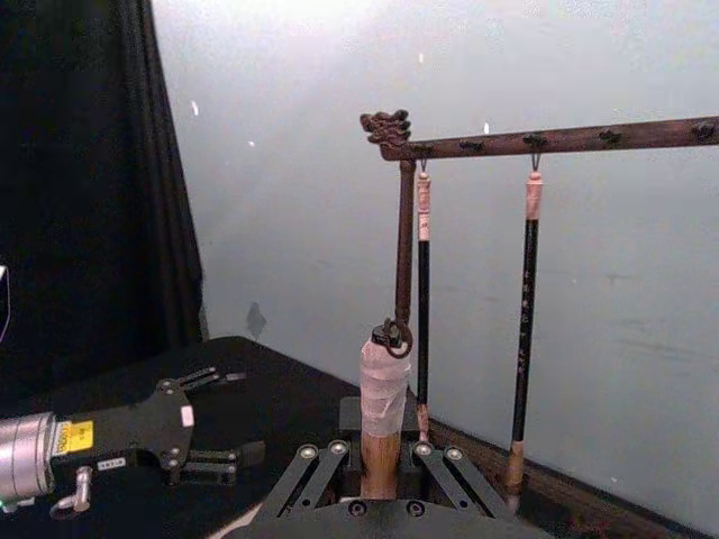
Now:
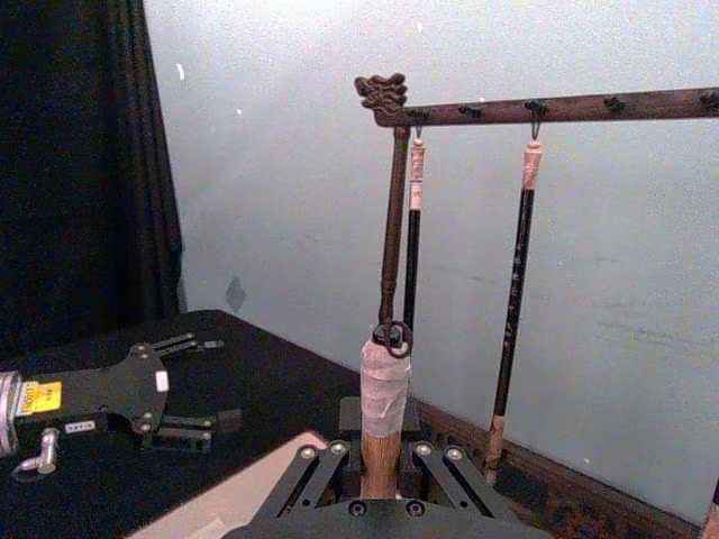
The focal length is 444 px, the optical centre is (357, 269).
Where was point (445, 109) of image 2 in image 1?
[448, 143]
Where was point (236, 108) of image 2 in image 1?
[249, 141]
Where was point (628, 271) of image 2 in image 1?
[642, 288]
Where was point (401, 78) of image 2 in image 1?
[404, 114]
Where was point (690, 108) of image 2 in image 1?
[683, 138]
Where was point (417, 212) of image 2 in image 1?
[426, 243]
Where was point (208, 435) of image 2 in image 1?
[233, 468]
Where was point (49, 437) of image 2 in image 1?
[83, 475]
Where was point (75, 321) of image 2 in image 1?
[102, 354]
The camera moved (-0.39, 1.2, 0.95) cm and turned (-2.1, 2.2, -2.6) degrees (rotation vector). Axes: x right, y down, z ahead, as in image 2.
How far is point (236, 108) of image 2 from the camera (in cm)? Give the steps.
Match in image 1: (249, 141)
Lens distortion: small
Corrected for the turn = (249, 141) rotated by (2.1, -2.2, 2.6) degrees = (236, 117)
Disparity in y = 117 - 108 = 9 px, too small to triangulate
Depth by eye ~ 73.4 cm
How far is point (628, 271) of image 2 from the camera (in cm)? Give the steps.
Match in image 1: (642, 288)
Lens distortion: small
Corrected for the turn = (642, 288) rotated by (2.1, -2.2, 2.6) degrees = (617, 284)
Disparity in y = 284 - 271 = 13 px
Pixels from centre = 284 - 269 = 15 px
Depth = (focal length * move down - pixels from centre * move ahead) / disparity = (444 * 1.2 - 15 * 0.95) / 13 = (532.8 - 14.25) / 13 = 518.55 / 13 = 39.9 cm
